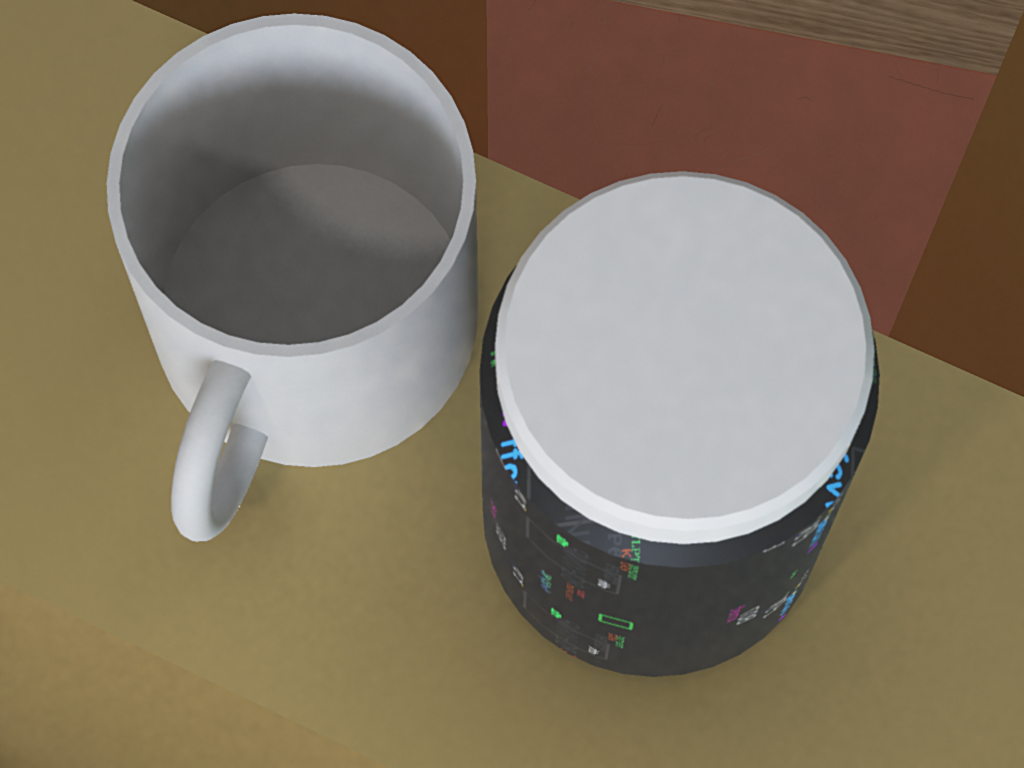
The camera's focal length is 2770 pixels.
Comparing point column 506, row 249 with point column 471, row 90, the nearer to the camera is point column 506, row 249.
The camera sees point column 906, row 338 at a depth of 1295 mm.
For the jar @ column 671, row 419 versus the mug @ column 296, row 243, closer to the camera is the jar.
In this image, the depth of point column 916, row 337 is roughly 1274 mm.
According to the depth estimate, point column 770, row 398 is 598 mm from the camera.
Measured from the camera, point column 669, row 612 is 648 mm away.
